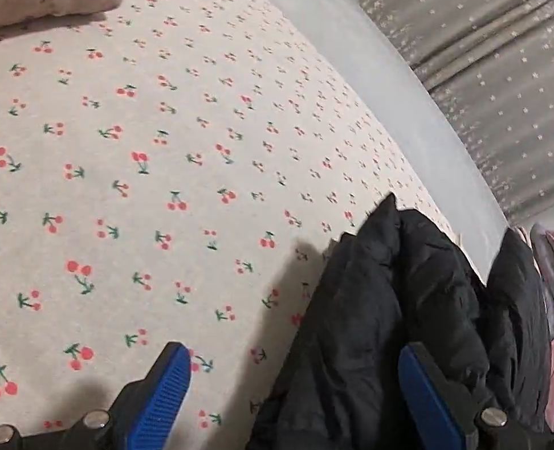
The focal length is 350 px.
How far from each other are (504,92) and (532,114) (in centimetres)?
25.7

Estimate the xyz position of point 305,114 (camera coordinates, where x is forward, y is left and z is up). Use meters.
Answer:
(0.403, -0.032, 0.132)

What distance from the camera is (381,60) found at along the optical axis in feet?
2.81

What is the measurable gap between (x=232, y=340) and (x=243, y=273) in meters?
0.05

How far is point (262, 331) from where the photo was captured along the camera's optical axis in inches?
8.58

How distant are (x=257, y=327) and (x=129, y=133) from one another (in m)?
0.16

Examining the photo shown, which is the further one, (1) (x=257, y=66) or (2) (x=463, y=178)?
(2) (x=463, y=178)

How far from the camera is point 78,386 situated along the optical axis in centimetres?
12.9

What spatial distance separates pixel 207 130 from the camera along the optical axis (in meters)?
0.27

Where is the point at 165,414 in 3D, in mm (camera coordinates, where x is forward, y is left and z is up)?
(87, 33, -54)

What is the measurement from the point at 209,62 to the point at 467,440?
0.35 meters

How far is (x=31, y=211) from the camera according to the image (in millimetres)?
148

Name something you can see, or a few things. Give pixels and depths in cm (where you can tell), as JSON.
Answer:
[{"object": "cherry-print bedsheet", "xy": [79, 184], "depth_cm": 17.6}, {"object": "black puffer jacket", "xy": [365, 385]}]

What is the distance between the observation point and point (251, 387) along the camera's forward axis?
0.627 ft

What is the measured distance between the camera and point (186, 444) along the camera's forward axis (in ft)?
0.48

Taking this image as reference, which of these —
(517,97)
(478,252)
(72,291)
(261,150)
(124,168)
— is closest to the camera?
(72,291)

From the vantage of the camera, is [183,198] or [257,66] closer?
[183,198]

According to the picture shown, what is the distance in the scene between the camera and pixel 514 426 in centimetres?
5.8
